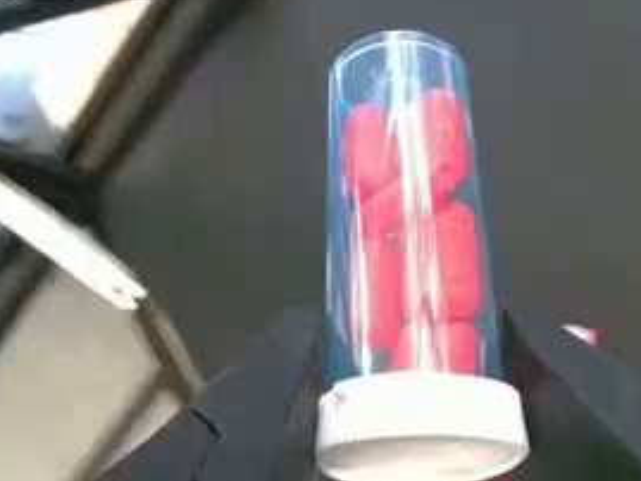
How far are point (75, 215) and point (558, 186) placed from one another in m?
0.400

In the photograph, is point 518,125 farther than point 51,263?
No

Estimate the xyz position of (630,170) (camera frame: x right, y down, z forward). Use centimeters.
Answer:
(14.2, -3.2, 34.9)

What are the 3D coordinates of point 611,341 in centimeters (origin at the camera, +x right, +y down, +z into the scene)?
(12.8, 4.4, 33.7)

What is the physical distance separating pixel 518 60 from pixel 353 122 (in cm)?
31.4

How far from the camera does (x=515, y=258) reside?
37.6 centimetres

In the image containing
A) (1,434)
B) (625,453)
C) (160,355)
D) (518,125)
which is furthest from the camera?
(1,434)

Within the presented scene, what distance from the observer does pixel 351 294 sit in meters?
0.101

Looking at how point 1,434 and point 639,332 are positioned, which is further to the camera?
point 1,434

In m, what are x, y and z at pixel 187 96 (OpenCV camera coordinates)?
(-0.101, -0.110, 0.594)

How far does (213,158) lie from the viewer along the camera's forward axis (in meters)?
0.552

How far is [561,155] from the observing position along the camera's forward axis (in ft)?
1.225

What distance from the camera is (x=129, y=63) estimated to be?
639 mm

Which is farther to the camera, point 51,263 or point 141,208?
point 51,263

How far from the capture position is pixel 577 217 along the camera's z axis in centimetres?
36.0

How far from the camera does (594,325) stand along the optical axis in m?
0.343

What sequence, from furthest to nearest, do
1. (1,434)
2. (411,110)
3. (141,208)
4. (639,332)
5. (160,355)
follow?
1. (1,434)
2. (141,208)
3. (160,355)
4. (639,332)
5. (411,110)

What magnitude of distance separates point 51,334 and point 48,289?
0.042 m

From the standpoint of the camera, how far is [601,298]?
344 millimetres

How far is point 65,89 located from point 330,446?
0.667 metres

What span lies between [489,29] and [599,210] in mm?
127

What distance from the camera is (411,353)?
0.093 metres
